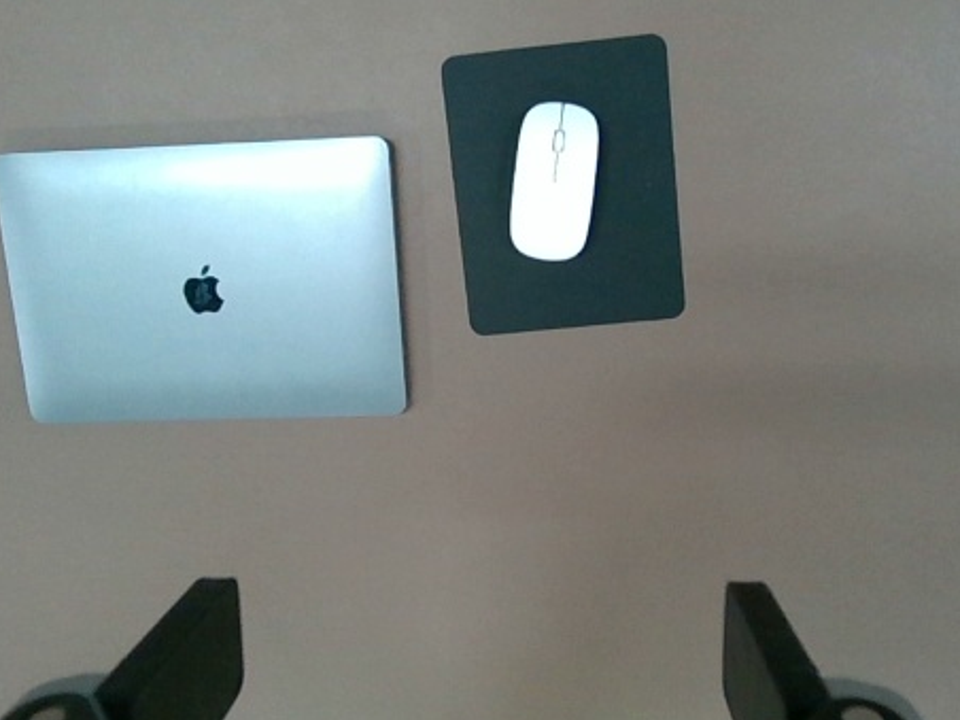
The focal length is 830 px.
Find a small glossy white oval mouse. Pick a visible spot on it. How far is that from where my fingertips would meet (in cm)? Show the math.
Where the fingertips would meet: pixel (481, 624), depth ≈ 16.4 cm
Small glossy white oval mouse: pixel (557, 143), depth ≈ 59.6 cm
Forward = object depth - fingertip depth = 59.6 - 16.4 = 43.2 cm
Right of the fingertips ≈ 2.8 cm
Down from the fingertips ≈ -18.5 cm
Straight-line distance = √(forward² + right² + down²) = √(43.2² + 2.8² + (-18.5)²) = 47.1 cm
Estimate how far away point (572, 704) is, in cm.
69.0
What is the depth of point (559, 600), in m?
0.673
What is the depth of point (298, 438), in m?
0.655
